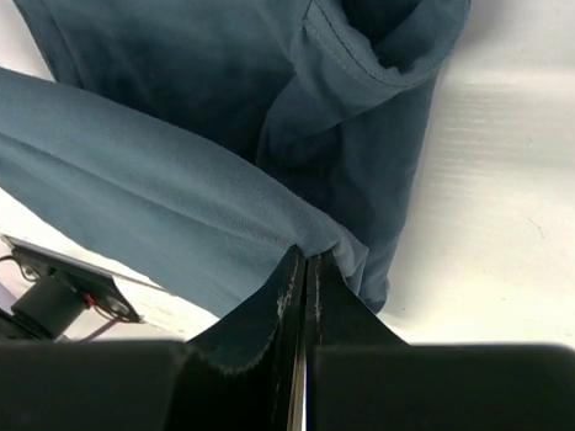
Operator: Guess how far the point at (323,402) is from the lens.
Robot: 3.2 centimeters from the camera.
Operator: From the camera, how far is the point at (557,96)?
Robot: It's 15.5 centimeters away.
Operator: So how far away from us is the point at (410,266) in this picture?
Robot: The camera is 26.0 centimeters from the point at (410,266).
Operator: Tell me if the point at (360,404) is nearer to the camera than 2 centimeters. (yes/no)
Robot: No
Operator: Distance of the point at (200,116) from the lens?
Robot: Maybe 23.5 centimeters.
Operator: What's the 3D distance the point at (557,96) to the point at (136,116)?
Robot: I'd say 15.1 centimeters.
